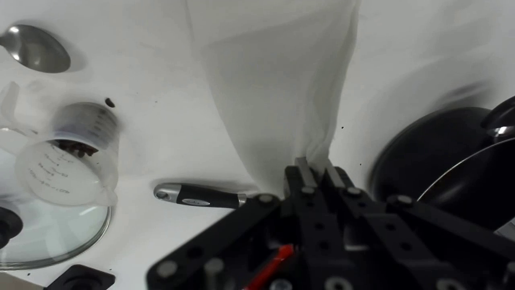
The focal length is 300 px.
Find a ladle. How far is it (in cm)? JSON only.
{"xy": [213, 197], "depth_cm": 42.6}
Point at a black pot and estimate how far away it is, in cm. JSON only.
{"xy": [418, 157], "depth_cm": 44.5}
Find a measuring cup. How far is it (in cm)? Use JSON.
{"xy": [108, 158], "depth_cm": 28.3}
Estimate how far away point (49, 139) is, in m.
0.26
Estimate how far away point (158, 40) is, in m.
0.31
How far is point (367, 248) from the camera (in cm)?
10.0
